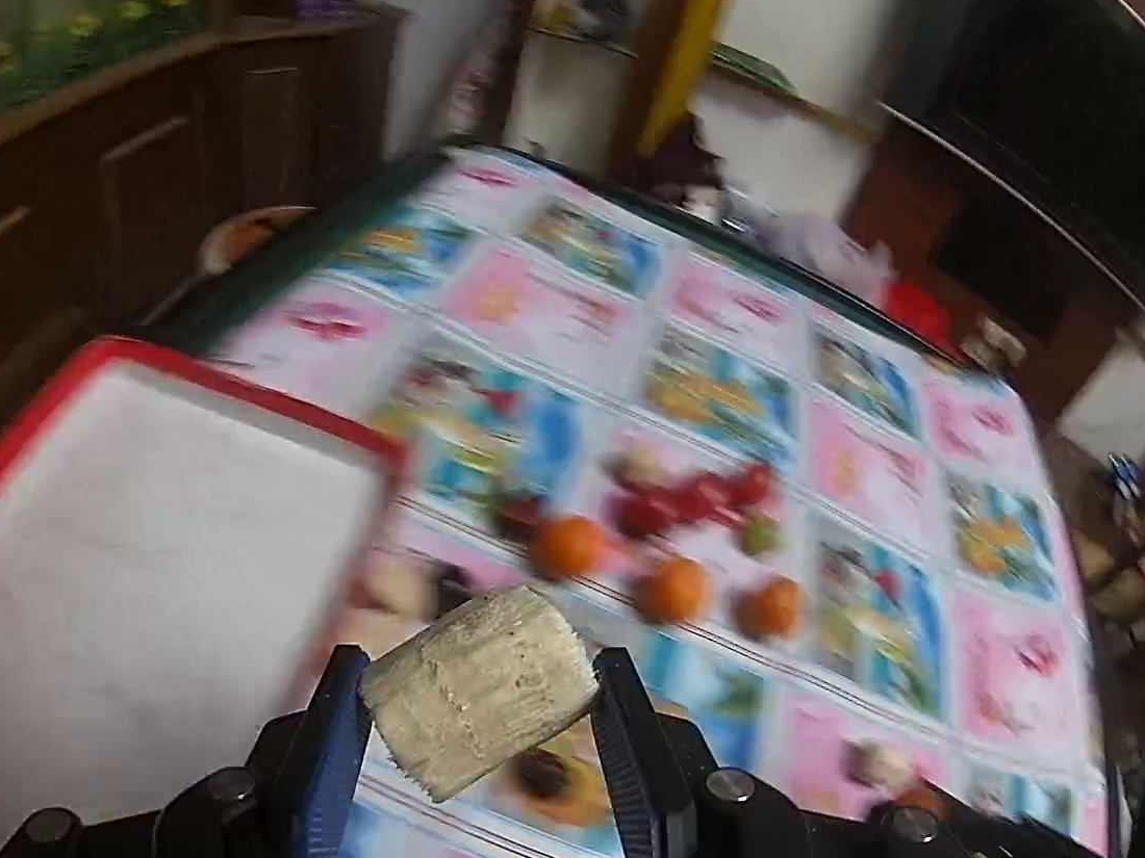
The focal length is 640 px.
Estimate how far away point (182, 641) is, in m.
0.25
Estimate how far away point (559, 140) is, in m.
1.45
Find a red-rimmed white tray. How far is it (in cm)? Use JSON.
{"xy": [132, 583], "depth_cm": 26.0}
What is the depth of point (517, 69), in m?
1.22
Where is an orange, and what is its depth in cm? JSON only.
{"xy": [670, 593], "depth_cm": 30.1}
